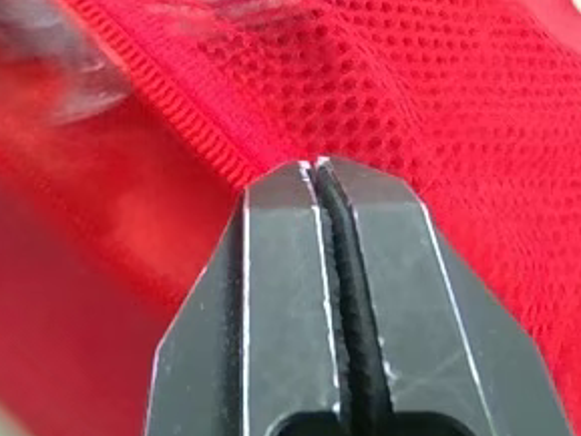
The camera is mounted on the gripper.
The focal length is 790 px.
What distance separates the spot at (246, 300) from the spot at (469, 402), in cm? 2.0 centimetres.
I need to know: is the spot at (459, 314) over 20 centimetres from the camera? Nope.
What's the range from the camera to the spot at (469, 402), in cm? 6.0 centimetres.
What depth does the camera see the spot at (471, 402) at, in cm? 6.0 centimetres.
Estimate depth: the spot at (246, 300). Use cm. 6.7 centimetres.
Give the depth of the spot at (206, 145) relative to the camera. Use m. 0.122 metres.
